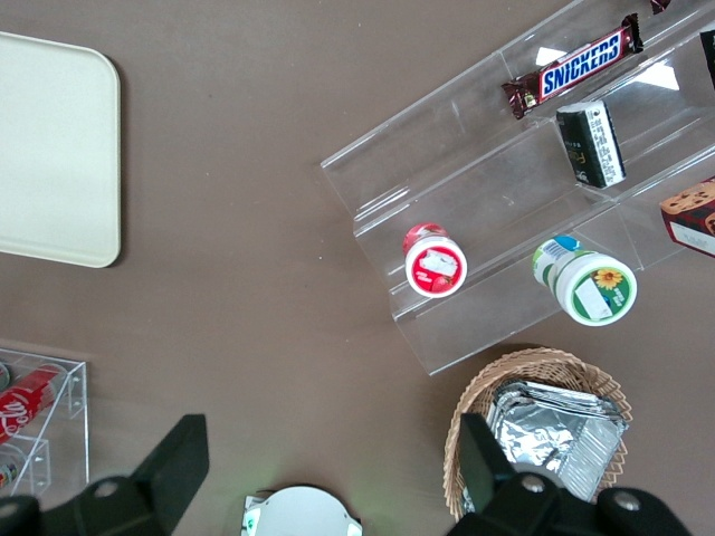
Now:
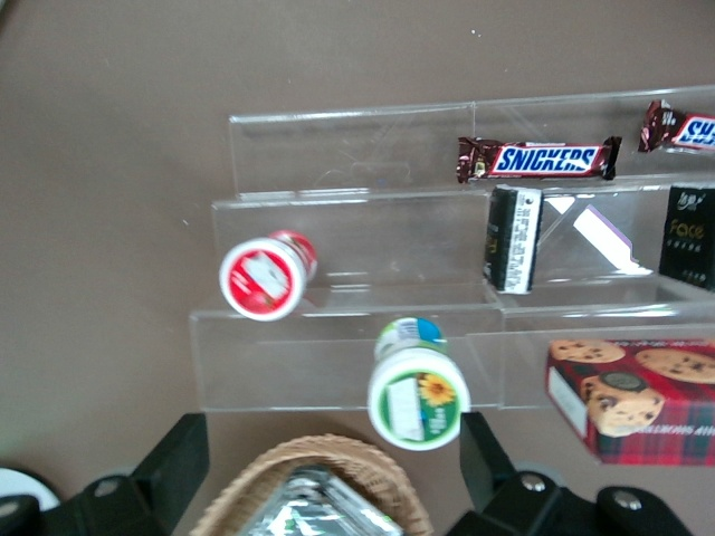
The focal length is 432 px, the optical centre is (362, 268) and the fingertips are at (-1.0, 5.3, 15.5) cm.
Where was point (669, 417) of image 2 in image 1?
out of view
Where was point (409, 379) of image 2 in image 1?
[587, 280]
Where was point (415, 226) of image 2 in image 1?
[508, 172]
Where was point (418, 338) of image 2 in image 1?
[569, 251]
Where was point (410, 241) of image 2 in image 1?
[510, 185]
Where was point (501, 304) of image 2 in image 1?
[607, 196]
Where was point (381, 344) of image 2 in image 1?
[539, 268]
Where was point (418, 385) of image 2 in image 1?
[595, 281]
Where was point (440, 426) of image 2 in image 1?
[621, 299]
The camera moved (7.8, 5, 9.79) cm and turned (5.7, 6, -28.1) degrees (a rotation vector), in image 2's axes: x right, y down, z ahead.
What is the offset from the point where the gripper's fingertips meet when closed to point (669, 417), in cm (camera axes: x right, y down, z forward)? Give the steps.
Match in image 1: out of view, so can't triangulate
Depth by eye: about 22.5 cm
Right of the camera: about 16.2 cm
Down from the camera: about 7.9 cm
Offset = (right, down, depth) - fingertips = (16.2, 7.9, 22.5) - (-1.0, 5.3, 15.5) = (17.2, 2.6, 7.0) cm
Would the fingertips close on that exact spot? no
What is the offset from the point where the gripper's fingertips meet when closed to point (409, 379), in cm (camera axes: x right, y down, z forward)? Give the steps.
Match in image 1: (587, 280)
Lens distortion: small
Without the rotation = (587, 280) rotated by (-5.7, -6, 28.1) degrees = (497, 412)
Shift in x = 497 - 409 = 88 px
Pixels from centre = 497 - 362 = 135 px
Depth = (focal length * move right - pixels from centre * move ahead) / shift = (432 * 7.8 - 135 * 9.79) / 88 = (3369.6 - 1321.65) / 88 = 2047.95 / 88 = 23.3 cm
Right of the camera = (x - centre x) * depth / focal length = (409 - 362) * 23.3 / 432 = 2.5 cm
Down from the camera = (y - centre y) * depth / focal length = (379 - 268) * 23.3 / 432 = 6.0 cm
Offset = (right, down, depth) - fingertips = (2.5, 6.0, 23.3) - (-1.0, 5.3, 15.5) = (3.5, 0.7, 7.8) cm
Would the fingertips close on that exact spot? no
